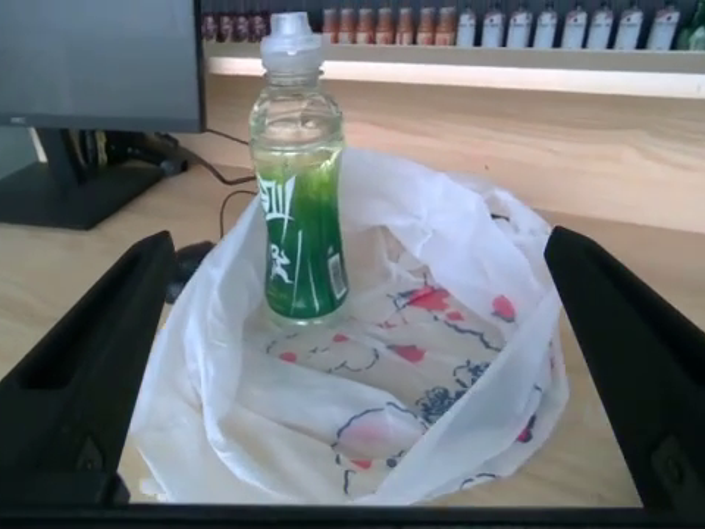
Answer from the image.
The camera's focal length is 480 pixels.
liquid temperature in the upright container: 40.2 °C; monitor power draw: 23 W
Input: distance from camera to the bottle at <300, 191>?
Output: 0.332 meters
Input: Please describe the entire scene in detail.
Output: A clear bottle with a green label stands in an open white plastic bag printed with red and dark blue designs, on a light wooden surface. A dark monitor stands to the left with cables behind it, and a row of small, similar-looking items lines a shelf at the top. Two black gripper fingers extend into view from the left and right sides.
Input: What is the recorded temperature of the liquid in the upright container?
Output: The recorded temperature of the liquid is 40.2 °C.
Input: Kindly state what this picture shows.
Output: The picture shows a gripper's view of a desk on which a drink bottle stands in an open plastic bag near a monitor.
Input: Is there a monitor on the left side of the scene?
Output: Yes, a dark monitor on a stand is visible on the left.
